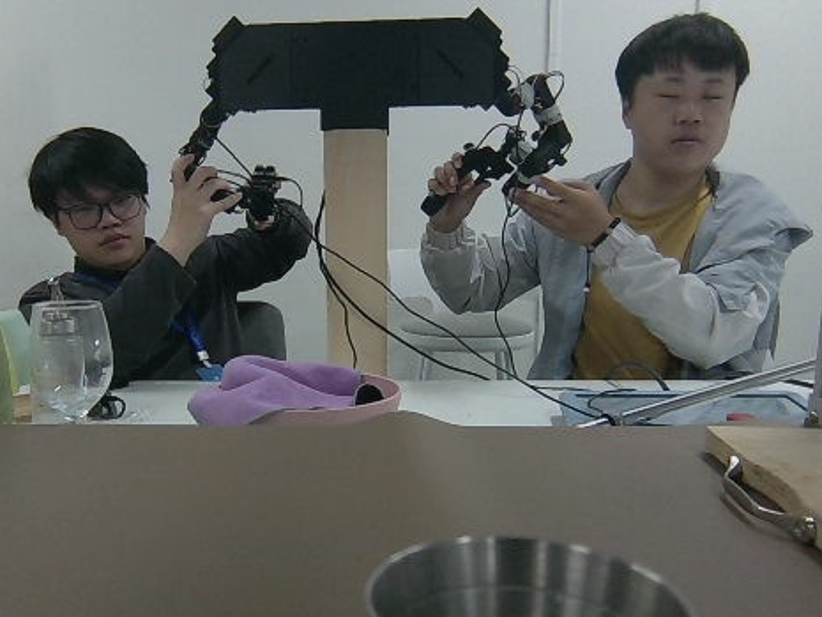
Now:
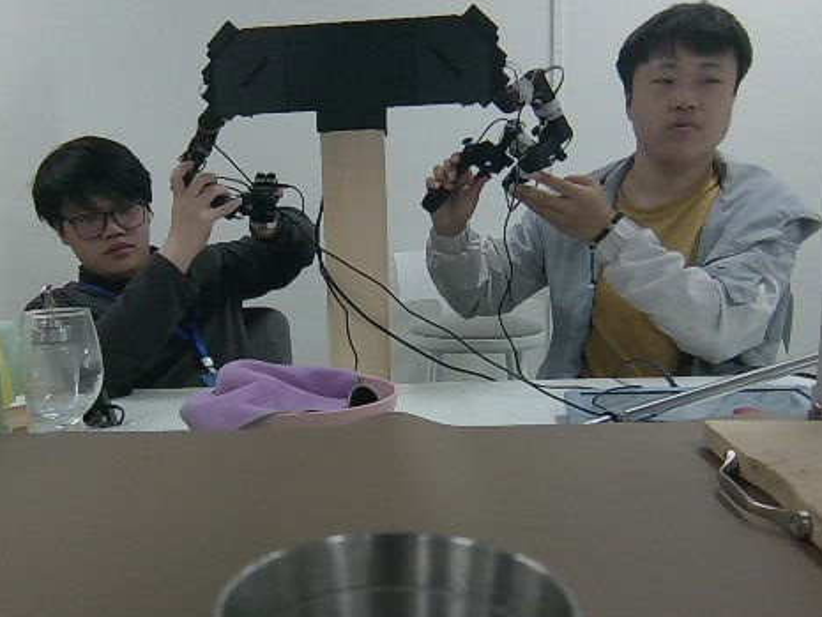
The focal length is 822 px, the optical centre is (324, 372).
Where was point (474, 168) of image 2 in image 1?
[475, 173]
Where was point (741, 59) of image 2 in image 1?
[739, 72]
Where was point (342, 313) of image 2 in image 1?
[341, 311]
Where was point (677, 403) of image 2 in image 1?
[672, 407]
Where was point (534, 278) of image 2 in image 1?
[526, 278]
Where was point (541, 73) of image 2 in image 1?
[543, 78]
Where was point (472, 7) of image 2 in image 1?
[477, 11]
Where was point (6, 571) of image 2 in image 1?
[38, 562]
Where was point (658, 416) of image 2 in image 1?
[653, 419]
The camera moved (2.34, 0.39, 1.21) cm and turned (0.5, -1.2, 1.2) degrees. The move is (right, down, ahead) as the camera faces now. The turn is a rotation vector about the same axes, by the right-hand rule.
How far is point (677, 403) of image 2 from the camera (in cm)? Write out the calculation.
In image 1: (672, 407)
Lens distortion: small
Without the rotation = (672, 407) rotated by (-0.5, 1.2, -1.2) degrees = (693, 407)
Shift in x = 693 - 677 = 16 px
Pixels from centre = 693 - 324 = 369 px
Depth = (focal length · move right - pixels from centre · move ahead) / shift = (822 · 2.34 - 369 · 1.21) / 16 = (1923.48 - 446.49) / 16 = 1476.99 / 16 = 92.3 cm
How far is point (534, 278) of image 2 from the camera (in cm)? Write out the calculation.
In image 1: (526, 278)
Lens distortion: small
Without the rotation = (526, 278) rotated by (-0.5, 1.2, -1.2) degrees = (542, 280)
Shift in x = 542 - 534 = 8 px, too small to triangulate
Depth by eye ≈ 155.1 cm
